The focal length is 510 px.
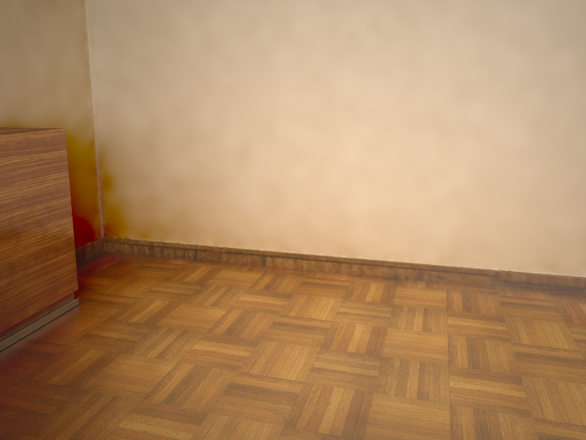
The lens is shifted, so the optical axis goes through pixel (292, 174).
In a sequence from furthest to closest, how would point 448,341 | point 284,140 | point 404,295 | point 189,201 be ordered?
point 189,201, point 284,140, point 404,295, point 448,341

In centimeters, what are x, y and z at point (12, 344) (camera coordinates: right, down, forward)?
(-121, 73, 218)

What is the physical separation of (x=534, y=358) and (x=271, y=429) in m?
1.12

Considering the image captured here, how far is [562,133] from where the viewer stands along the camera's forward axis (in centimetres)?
255

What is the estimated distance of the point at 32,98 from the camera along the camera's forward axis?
278 centimetres

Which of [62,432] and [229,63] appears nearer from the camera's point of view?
[62,432]

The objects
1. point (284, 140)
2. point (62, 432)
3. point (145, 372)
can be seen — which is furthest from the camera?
point (284, 140)

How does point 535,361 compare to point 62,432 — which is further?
point 535,361

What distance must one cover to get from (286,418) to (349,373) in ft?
1.17

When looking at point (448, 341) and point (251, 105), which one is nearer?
point (448, 341)

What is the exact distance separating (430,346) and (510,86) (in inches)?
53.6

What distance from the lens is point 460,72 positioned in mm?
2630

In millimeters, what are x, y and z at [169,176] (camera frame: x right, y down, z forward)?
(-785, 11, 3204)

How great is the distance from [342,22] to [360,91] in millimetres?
390

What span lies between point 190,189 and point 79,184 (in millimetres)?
698

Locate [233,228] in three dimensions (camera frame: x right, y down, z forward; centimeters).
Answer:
(-37, 33, 314)

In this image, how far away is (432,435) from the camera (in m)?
1.59

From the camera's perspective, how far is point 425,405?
5.69ft

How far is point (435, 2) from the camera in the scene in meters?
2.61

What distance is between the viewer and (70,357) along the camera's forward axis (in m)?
2.07

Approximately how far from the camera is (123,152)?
3266 millimetres

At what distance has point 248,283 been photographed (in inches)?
112

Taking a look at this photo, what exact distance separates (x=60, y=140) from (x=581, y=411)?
2.38 m
